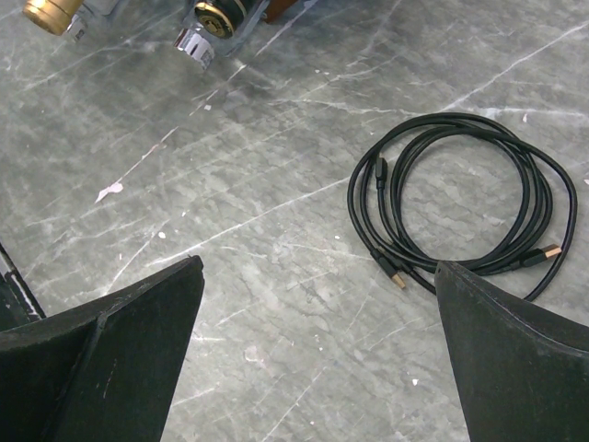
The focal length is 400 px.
(1) Please tell me the depth of the spot at x=452, y=28 as seen from the camera. Use meters. Answer in JSON.
Solution: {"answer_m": 0.389}
(2) Report the depth value at the spot at x=210, y=155. Use meters. Answer in JSON.
Solution: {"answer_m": 0.415}
(3) please estimate depth for the spot at x=288, y=108
Use meters. Answer in JSON.
Solution: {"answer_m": 0.408}
